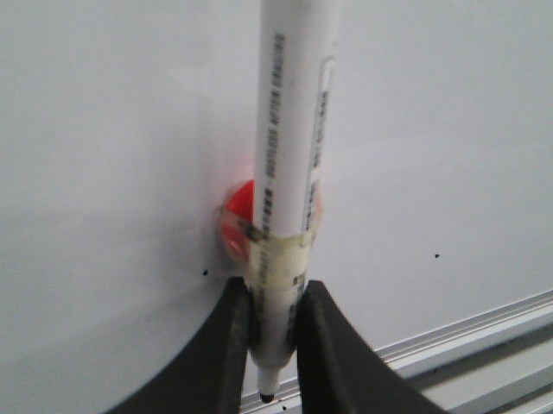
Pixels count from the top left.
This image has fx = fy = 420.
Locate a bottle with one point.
Not in frame.
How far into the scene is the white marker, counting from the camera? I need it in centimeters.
7.3 cm.
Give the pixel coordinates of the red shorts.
Not in the image.
